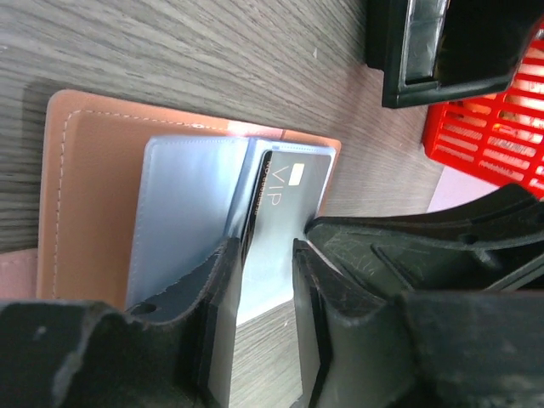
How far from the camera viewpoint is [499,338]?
3.2cm

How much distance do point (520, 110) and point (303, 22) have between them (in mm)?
280

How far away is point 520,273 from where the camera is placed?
155 millimetres

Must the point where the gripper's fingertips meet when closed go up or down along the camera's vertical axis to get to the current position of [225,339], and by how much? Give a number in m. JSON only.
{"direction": "down", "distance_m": 0.020}

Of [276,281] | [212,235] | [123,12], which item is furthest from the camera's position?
[276,281]

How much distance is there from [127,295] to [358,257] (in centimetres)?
12.0

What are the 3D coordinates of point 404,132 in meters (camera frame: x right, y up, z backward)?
(0.130, 0.073, -0.329)

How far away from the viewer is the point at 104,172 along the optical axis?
9.3 cm

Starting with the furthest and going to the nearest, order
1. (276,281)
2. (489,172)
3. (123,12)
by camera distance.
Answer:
(489,172)
(276,281)
(123,12)

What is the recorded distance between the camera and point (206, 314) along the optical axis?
72mm

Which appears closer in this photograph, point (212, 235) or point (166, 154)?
point (166, 154)

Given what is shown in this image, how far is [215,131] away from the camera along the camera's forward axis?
0.403ft

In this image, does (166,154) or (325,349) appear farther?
(166,154)

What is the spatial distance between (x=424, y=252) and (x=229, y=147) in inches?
4.55

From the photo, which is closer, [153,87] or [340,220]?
[153,87]

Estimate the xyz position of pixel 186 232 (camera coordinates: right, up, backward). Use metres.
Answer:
(-0.032, -0.010, -0.124)

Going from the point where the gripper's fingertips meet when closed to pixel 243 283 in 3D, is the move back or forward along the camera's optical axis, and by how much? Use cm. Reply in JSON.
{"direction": "forward", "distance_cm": 2.0}

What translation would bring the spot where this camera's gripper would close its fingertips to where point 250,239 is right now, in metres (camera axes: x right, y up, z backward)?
(-0.007, 0.003, -0.007)

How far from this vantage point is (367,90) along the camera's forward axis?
8.84 inches

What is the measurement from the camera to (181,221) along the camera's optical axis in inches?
4.72

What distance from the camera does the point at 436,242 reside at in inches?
6.49

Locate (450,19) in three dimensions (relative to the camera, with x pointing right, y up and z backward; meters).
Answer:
(0.123, 0.129, -0.228)

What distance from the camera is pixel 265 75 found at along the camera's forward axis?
137mm

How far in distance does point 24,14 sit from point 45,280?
0.065 m

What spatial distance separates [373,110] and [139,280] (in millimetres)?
203

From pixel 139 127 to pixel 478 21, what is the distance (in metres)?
0.239

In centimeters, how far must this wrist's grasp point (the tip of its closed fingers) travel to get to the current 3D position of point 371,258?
6.7
